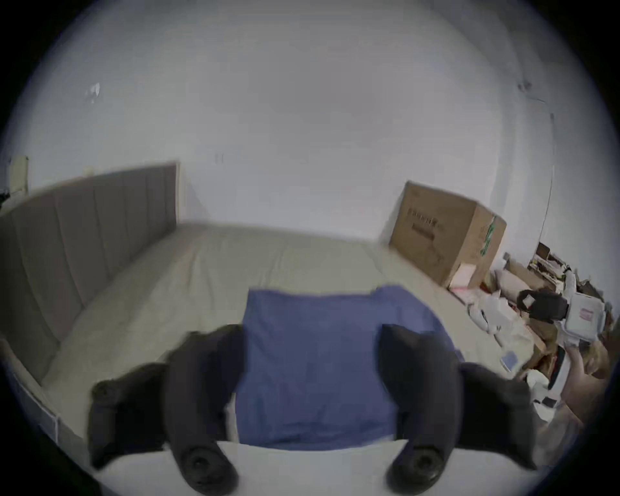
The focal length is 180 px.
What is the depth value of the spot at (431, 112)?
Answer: 93.4 cm.
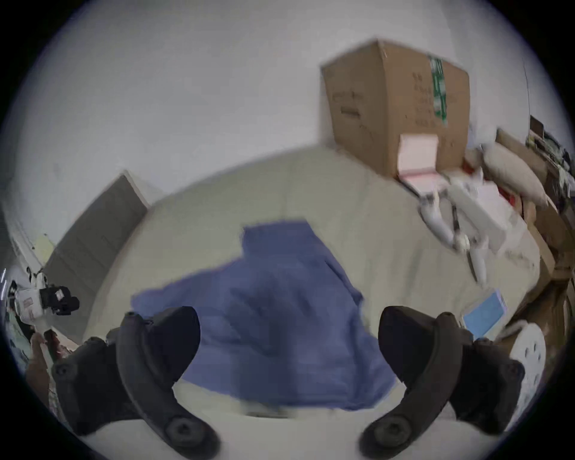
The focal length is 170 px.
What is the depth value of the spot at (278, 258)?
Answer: 39.5 cm.
